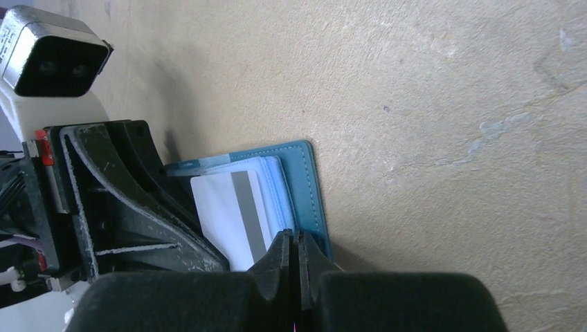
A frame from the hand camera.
Of pixel (312, 153) and pixel (486, 173), which lies nearer to the camera?
Answer: pixel (486, 173)
What is the depth value of pixel (97, 94) in inches?
Answer: about 13.8 in
Tell me the depth offset from pixel (383, 267) to pixel (132, 52). (Unit: inches)
Answer: about 5.3 in
If I'm looking through this camera, how far away is pixel (518, 214) in inches?
Answer: about 3.6 in
How far is pixel (546, 150) from where the picture was taken in inches?
Answer: about 3.3 in
